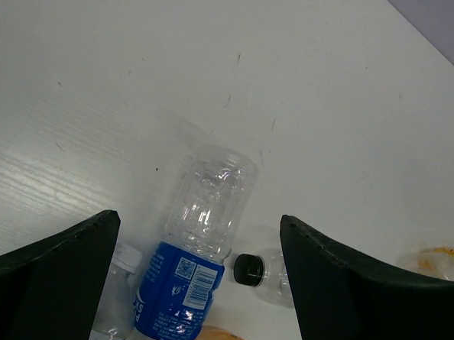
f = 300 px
What's the lateral misalignment of the white cap at (127,257) relative to the jaws (cm)? left 6
What's the lateral misalignment of the blue label at (173,302) relative to the jaws (cm)? left 2
If the gripper moves 5cm in the direction it points, is it still short of the white cap at (127,257), or not? no
